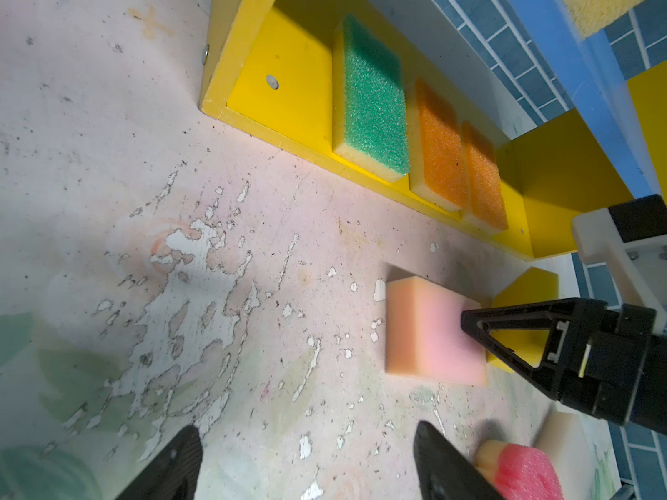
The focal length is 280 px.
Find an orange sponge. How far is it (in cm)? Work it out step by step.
Position in the image: (486, 216)
Opposite edges: (471, 124), (486, 232)
Apparent span = √((486 - 471)² + (232 - 124)²) = 109 px
Physical span ≈ 12.1 cm
Depth = focal length · physical span / apparent span = 280 · 12.1 / 109 = 31.1 cm
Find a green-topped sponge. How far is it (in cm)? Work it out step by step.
Position in the image: (369, 113)
Opposite edges: (363, 26), (372, 173)
Apparent span = √((372 - 363)² + (173 - 26)²) = 147 px
Physical span ≈ 11.8 cm
Depth = focal length · physical span / apparent span = 280 · 11.8 / 147 = 22.5 cm
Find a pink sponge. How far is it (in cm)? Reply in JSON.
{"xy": [517, 467], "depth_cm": 24.6}
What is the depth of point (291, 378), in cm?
17.8
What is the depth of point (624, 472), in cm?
54.7
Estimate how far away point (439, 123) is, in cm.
28.5
